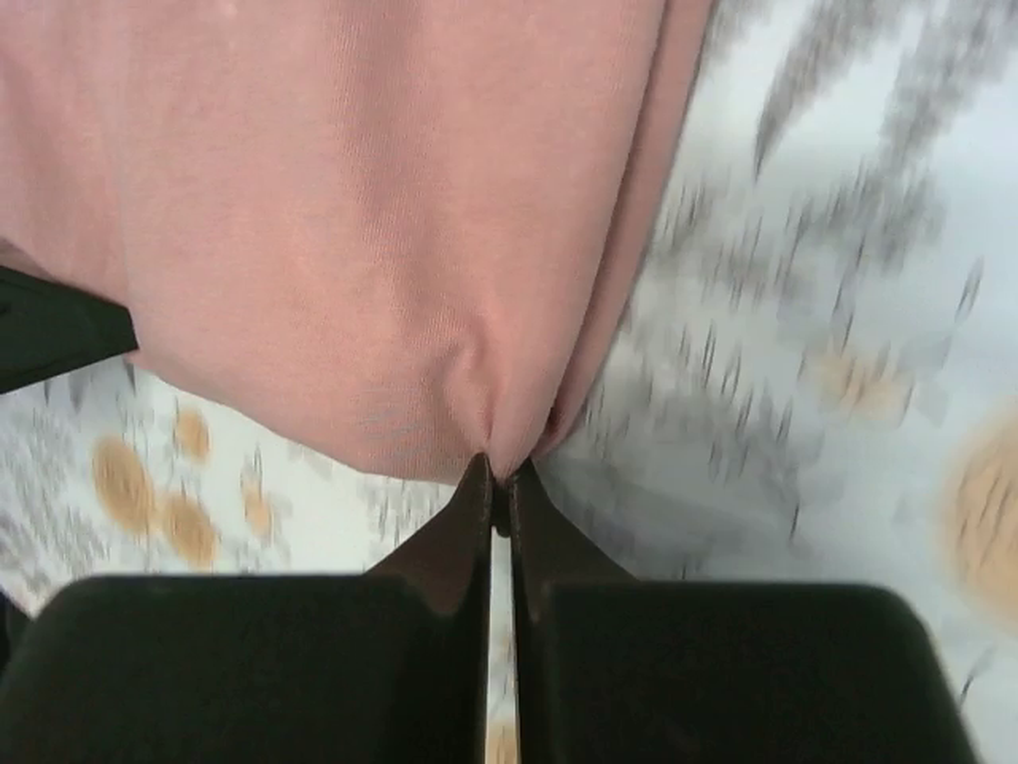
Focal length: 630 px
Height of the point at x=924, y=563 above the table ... 0 mm
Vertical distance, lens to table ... 127 mm
